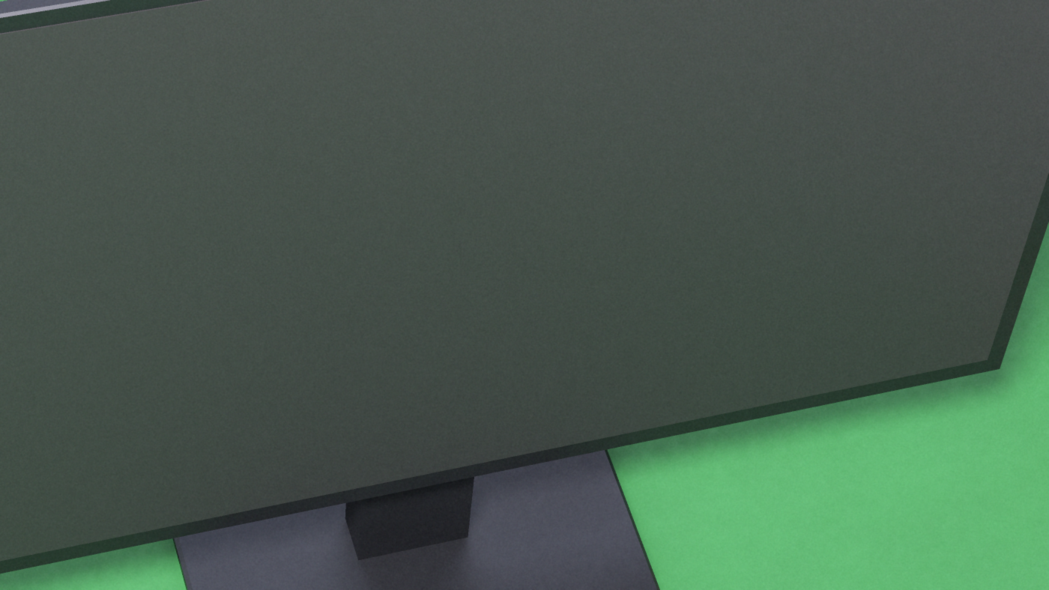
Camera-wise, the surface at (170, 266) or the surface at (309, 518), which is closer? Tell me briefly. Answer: Closer: the surface at (170, 266)
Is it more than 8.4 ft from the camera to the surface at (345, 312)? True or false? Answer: false
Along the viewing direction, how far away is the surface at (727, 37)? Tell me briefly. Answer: 3.9 ft, roughly.
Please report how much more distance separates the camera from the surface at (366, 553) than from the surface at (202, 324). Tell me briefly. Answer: Around 0.6 ft deeper.
